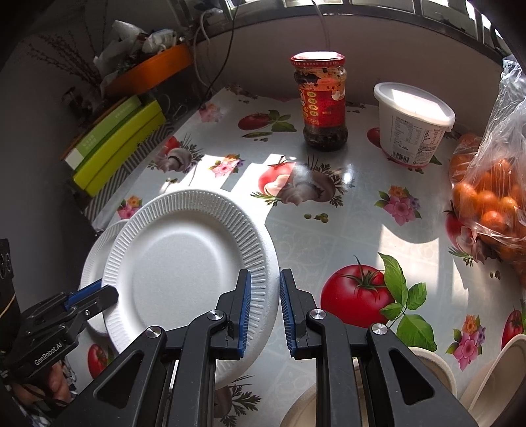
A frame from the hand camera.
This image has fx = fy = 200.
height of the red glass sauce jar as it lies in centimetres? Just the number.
13.5
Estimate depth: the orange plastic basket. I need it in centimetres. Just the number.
32.8
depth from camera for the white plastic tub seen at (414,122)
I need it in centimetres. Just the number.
15.9
